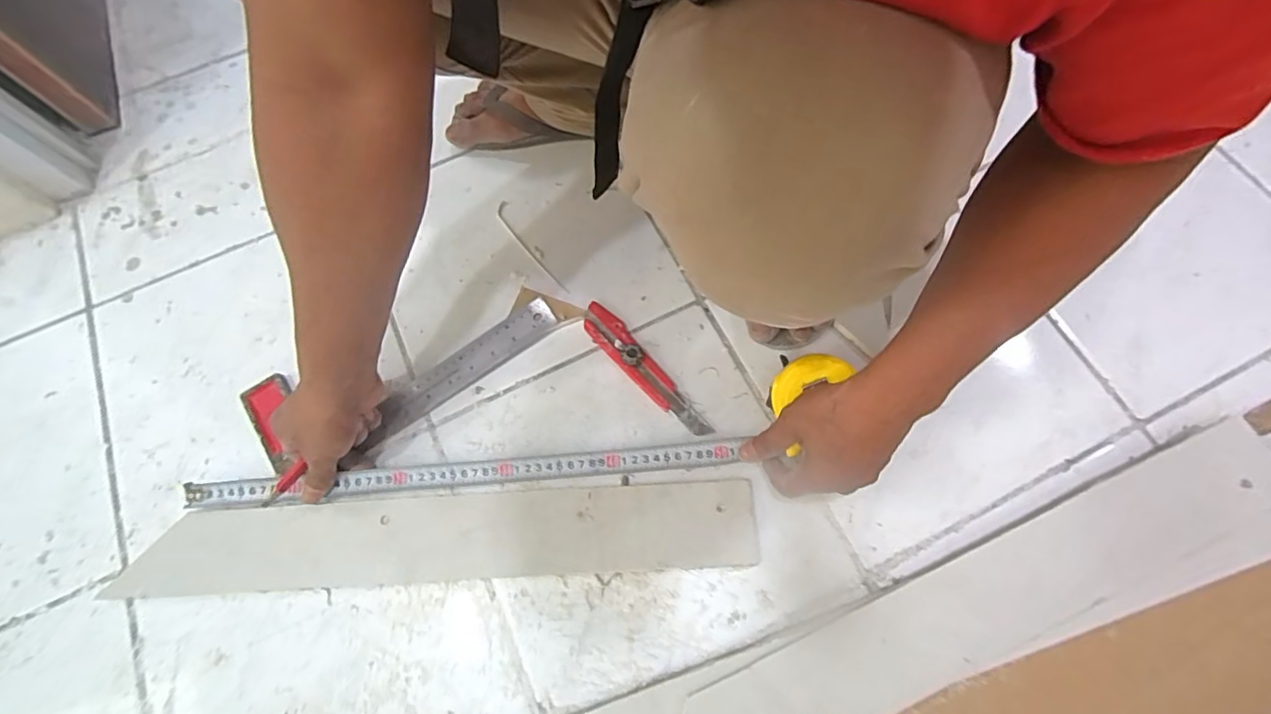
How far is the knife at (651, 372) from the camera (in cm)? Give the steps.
Edges: (586, 309), (709, 434)
Real size parallel to the image plane ≈ 17.2 cm
Size in the image = √((709 - 586)² + (434 - 309)²) = 175 px
Focal length ≈ 540 px
Depth = focal length × real size / size in the image = 540 × 17.2 / 175 = 53.1 cm
